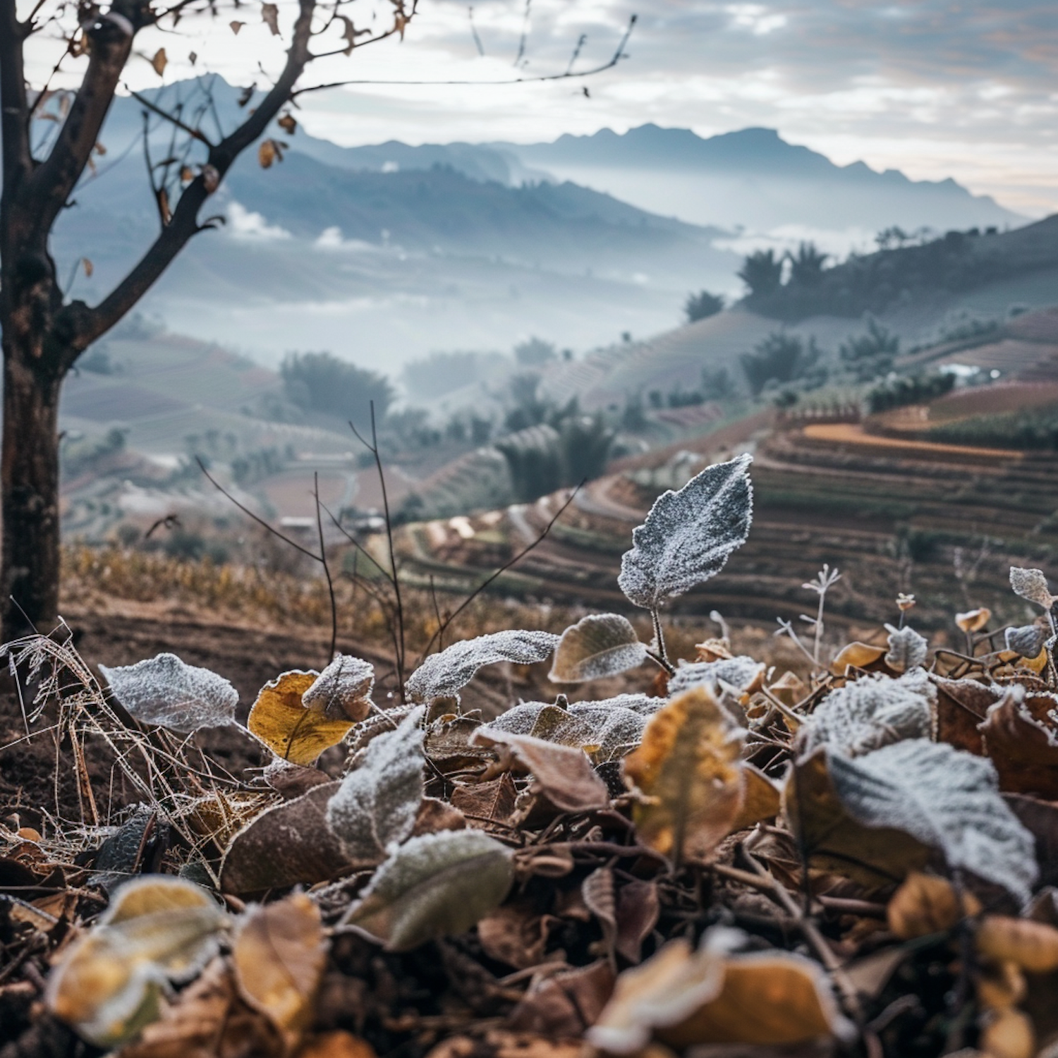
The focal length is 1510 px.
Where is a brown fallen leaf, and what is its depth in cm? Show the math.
Location: (764, 1004)
Opposite edges: (658, 1032), (831, 994)
Span in pixels = √((831 − 658)² + (1032 − 994)²) = 177 px
Actual span ≈ 5.2 cm
Distance = focal length × actual span / span in pixels = 1510 × 5.2 / 177 = 44.4 cm
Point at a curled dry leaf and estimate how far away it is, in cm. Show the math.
Location: (688, 776)
Opposite edges: (679, 858), (698, 687)
Span in pixels = √((698 − 679)² + (858 − 687)²) = 172 px
Actual span ≈ 6.2 cm
Distance = focal length × actual span / span in pixels = 1510 × 6.2 / 172 = 54.4 cm
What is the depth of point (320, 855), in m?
0.64
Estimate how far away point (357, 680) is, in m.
0.73
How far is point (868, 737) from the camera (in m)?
0.58
